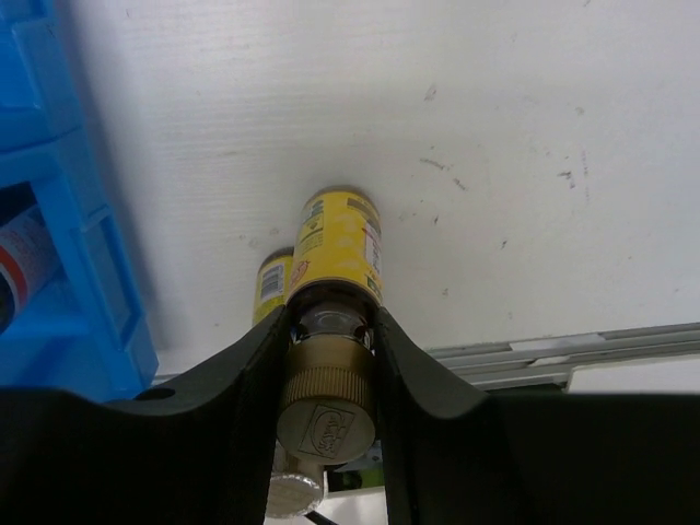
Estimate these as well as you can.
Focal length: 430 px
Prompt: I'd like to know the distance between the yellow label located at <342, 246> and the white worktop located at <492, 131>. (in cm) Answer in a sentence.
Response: The yellow label located at <342, 246> and the white worktop located at <492, 131> sit about 13.0 centimetres from each other.

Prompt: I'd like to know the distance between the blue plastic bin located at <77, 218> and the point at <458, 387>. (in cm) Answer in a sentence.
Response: The blue plastic bin located at <77, 218> and the point at <458, 387> sit about 18.3 centimetres from each other.

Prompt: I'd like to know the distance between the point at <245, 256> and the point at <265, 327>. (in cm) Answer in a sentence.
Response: The point at <245, 256> and the point at <265, 327> sit about 15.6 centimetres from each other.

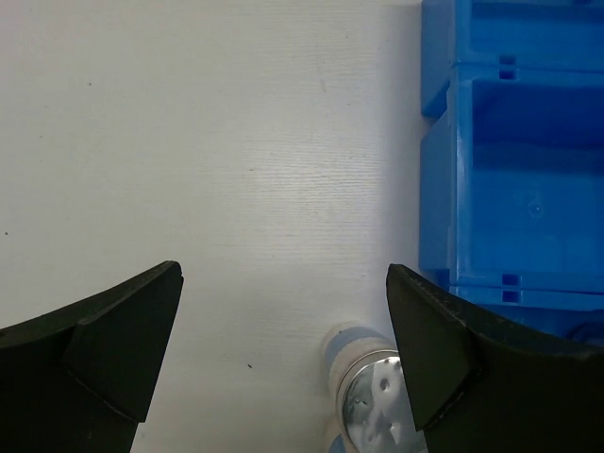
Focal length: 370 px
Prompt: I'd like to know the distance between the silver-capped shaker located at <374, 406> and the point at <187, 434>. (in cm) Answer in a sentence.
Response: The silver-capped shaker located at <374, 406> and the point at <187, 434> sit about 21.7 centimetres from each other.

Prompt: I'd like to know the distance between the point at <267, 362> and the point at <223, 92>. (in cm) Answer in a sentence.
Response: The point at <267, 362> and the point at <223, 92> sit about 26.4 centimetres from each other.

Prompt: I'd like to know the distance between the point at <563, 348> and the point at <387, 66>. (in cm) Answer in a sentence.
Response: The point at <563, 348> and the point at <387, 66> sit about 36.0 centimetres from each other.

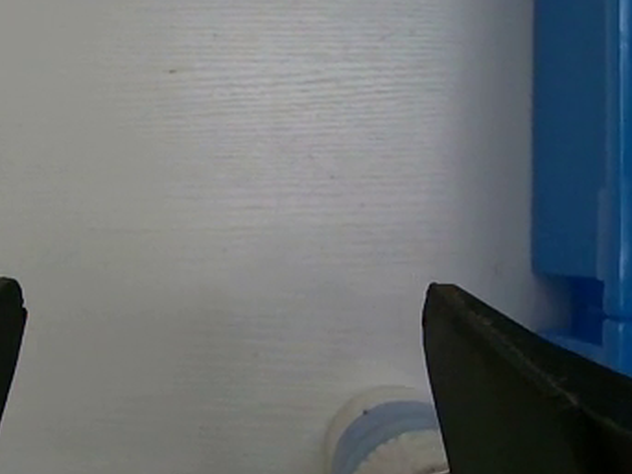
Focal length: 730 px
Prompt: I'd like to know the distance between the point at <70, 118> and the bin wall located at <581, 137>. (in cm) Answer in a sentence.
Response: The point at <70, 118> and the bin wall located at <581, 137> sit about 21.5 centimetres from each other.

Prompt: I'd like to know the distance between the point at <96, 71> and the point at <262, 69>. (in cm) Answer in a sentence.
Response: The point at <96, 71> and the point at <262, 69> sit about 7.7 centimetres from each other.

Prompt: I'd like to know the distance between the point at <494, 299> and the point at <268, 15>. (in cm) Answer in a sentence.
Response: The point at <494, 299> and the point at <268, 15> sit about 16.3 centimetres from each other.

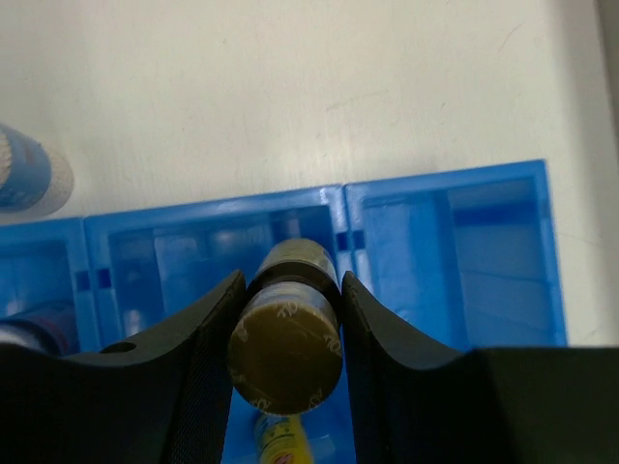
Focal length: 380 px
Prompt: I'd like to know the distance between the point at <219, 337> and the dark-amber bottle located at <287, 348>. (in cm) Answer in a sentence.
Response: The point at <219, 337> and the dark-amber bottle located at <287, 348> sit about 1.9 centimetres from each other.

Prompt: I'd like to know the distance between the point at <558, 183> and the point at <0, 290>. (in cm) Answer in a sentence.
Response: The point at <558, 183> and the point at <0, 290> sit about 52.7 centimetres from each other.

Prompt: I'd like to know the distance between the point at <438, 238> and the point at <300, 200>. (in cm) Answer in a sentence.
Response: The point at <438, 238> and the point at <300, 200> sit about 18.8 centimetres from each other.

